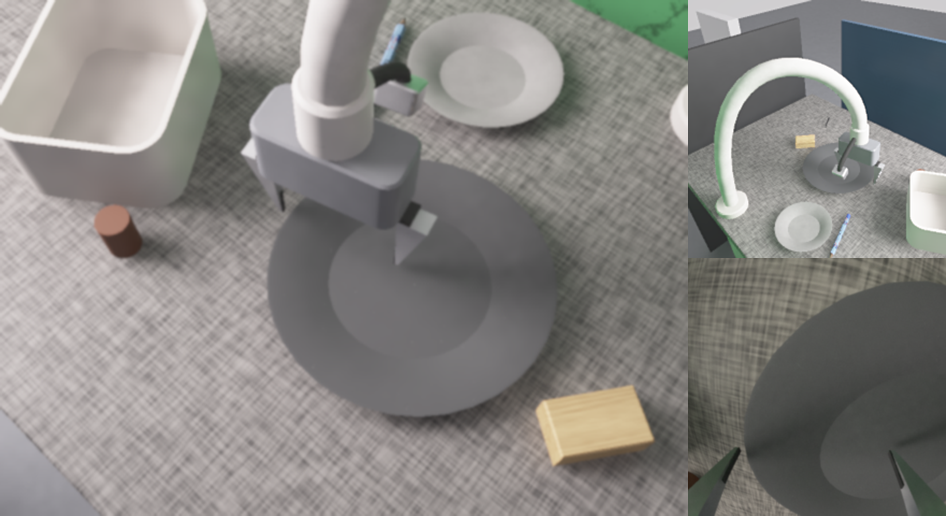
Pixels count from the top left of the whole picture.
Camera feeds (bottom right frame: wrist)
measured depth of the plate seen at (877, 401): 9.7 centimetres.
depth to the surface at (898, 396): 9.5 centimetres.
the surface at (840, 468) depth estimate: 12.2 centimetres.
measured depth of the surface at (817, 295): 8.0 centimetres.
